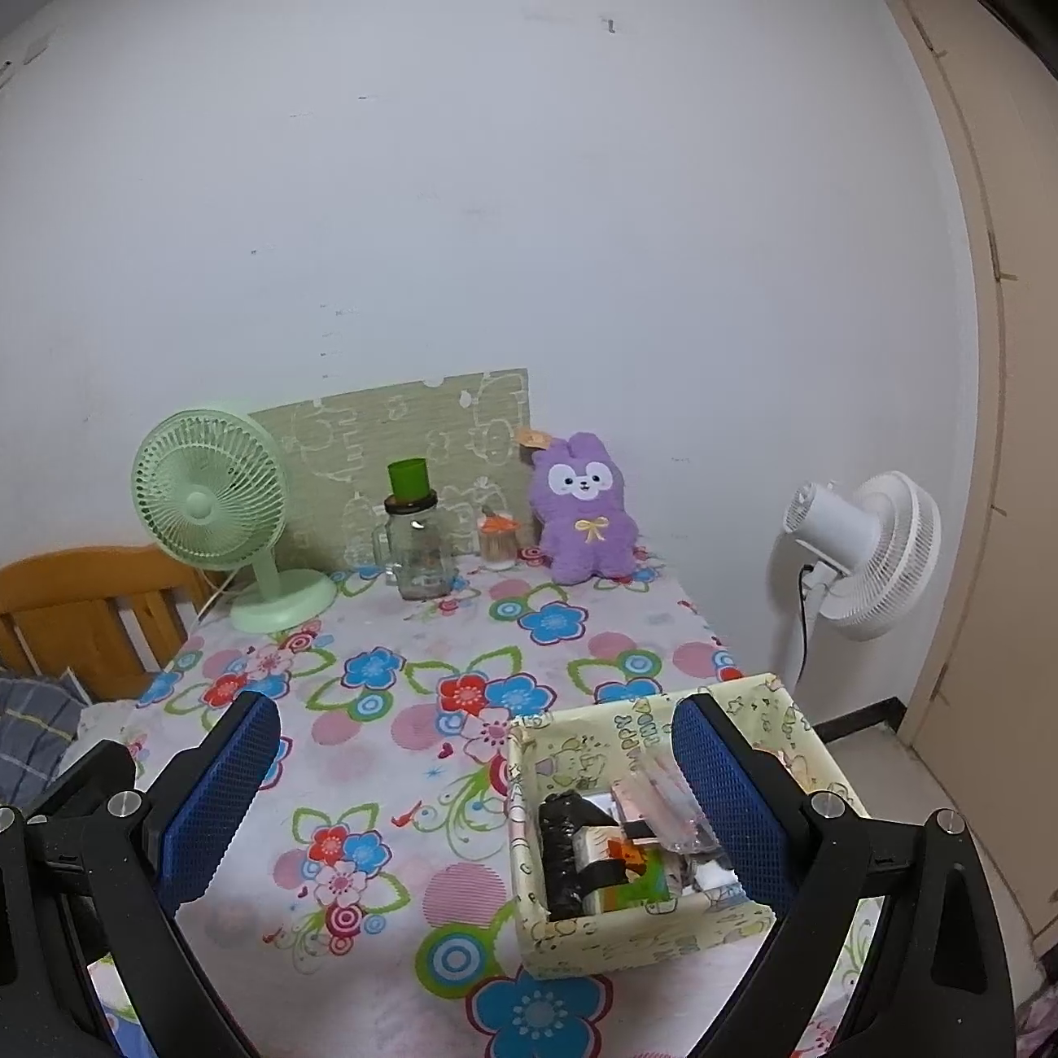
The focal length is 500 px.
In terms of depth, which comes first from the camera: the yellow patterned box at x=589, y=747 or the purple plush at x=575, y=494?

The yellow patterned box is in front.

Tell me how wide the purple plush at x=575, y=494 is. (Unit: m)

It's about 0.120 meters across.

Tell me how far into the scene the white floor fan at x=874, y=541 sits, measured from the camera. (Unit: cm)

Its depth is about 60.1 centimeters.

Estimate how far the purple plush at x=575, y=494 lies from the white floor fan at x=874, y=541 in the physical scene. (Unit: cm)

approx 49.7 centimeters

